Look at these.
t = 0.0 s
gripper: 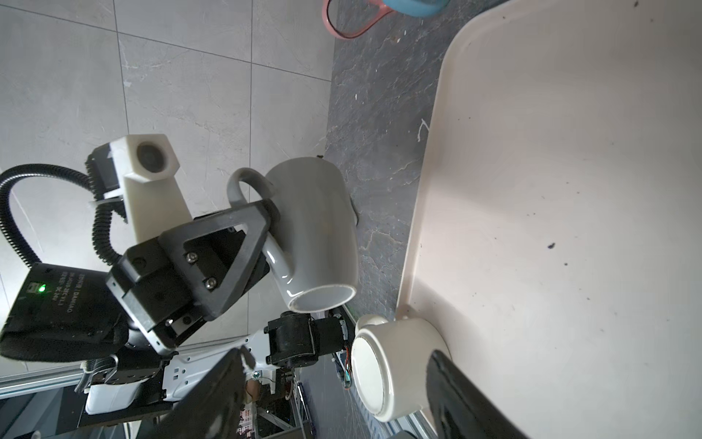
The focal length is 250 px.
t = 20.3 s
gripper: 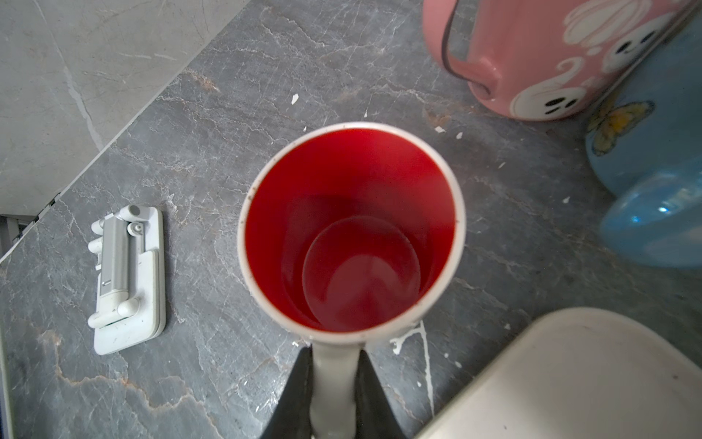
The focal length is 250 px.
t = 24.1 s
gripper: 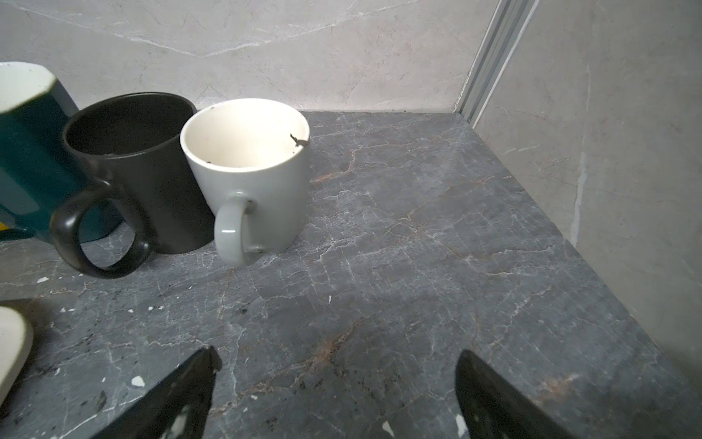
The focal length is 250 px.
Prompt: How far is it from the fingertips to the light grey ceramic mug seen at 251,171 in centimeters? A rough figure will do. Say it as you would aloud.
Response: ten centimetres

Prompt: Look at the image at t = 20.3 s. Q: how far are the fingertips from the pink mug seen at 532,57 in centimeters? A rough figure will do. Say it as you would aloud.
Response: sixteen centimetres

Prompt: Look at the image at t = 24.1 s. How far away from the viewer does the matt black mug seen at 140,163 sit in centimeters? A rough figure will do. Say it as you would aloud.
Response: fifteen centimetres

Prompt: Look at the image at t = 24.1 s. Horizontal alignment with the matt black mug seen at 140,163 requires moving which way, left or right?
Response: left

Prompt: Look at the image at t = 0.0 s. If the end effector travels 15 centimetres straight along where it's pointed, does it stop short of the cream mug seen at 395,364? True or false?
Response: false

